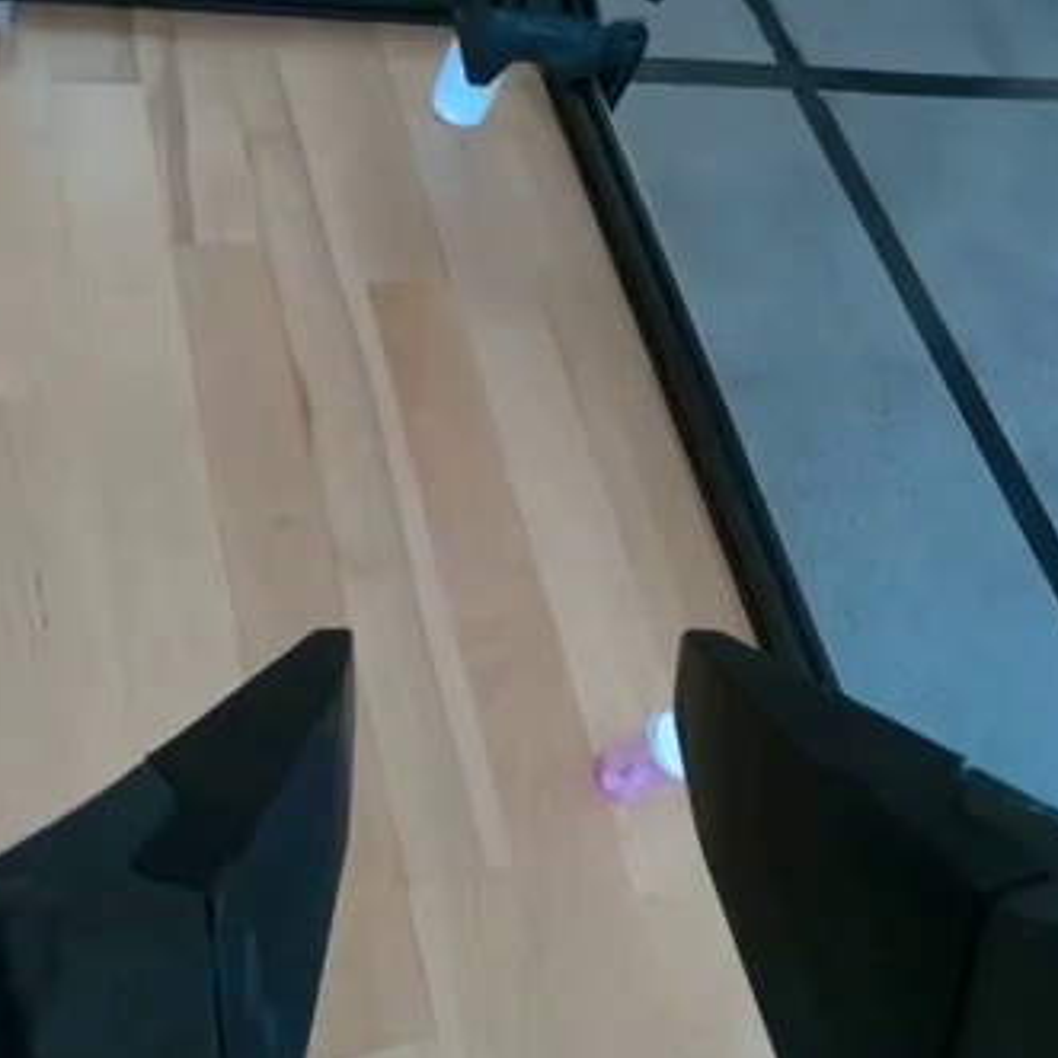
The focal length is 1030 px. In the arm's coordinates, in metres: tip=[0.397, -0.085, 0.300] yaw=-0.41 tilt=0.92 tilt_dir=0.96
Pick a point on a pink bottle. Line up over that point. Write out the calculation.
Pink bottle: at (628, 775)
Going straight down, the gripper lands at: (222, 987)
Offset right in the picture ≈ 0.160 m
Offset up in the picture ≈ 0.085 m
Picture right, in the arm's axes = (cos(yaw), sin(yaw)) = (cos(-0.41), sin(-0.41)) = (0.917, -0.399)
Picture up, in the arm's axes = (-sin(yaw), cos(yaw)) = (0.399, 0.917)
Move = offset right · picture right + offset up · picture up = 0.160 · (0.917, -0.399) + 0.085 · (0.399, 0.917) = (0.181, 0.014) m
Goal = tip + move = (0.397, -0.085) + (0.181, 0.014) = (0.578, -0.071) m
Length of the move = √(0.181² + 0.014²) = 0.182 m
Lined up before moving (within 0.02 m)? 0.182 ≥ 0.02, so no
